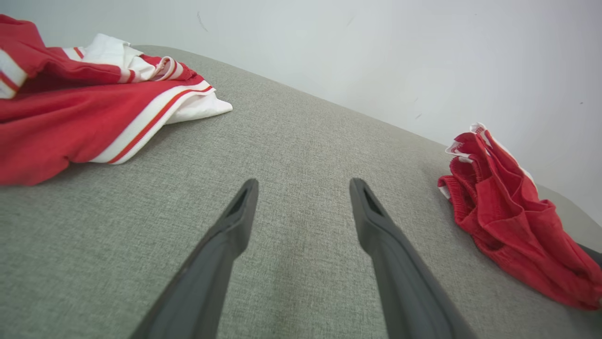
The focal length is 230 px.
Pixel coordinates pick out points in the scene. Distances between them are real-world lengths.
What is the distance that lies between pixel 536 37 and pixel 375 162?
56.5 cm

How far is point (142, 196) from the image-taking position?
0.15 m

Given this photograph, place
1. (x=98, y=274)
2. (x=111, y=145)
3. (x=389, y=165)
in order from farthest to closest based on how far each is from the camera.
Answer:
(x=389, y=165) > (x=111, y=145) > (x=98, y=274)

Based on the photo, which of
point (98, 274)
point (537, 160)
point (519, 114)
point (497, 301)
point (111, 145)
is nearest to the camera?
point (98, 274)

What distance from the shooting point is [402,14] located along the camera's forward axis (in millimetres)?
476

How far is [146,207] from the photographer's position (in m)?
0.15

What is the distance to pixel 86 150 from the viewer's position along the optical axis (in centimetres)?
13.8

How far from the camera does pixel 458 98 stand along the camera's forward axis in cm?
56.3

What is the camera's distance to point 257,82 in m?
0.35

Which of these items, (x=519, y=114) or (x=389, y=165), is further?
(x=519, y=114)

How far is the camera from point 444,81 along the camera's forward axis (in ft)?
1.79

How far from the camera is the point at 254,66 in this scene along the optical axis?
0.55m

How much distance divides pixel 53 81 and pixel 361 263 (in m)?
0.23

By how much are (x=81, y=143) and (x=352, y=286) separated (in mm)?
193

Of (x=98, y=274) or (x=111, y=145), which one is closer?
(x=98, y=274)

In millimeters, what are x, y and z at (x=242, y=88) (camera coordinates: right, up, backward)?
(-78, 102, -314)

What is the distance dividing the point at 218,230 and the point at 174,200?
0.10 m

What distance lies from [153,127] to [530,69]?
76.6cm

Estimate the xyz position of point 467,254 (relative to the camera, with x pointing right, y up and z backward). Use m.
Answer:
(0.152, -0.082, -0.203)

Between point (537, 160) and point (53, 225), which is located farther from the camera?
point (537, 160)

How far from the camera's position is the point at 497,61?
511 mm

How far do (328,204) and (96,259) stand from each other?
0.15m

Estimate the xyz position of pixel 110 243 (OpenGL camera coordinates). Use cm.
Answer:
(-10.7, -4.5, -12.6)
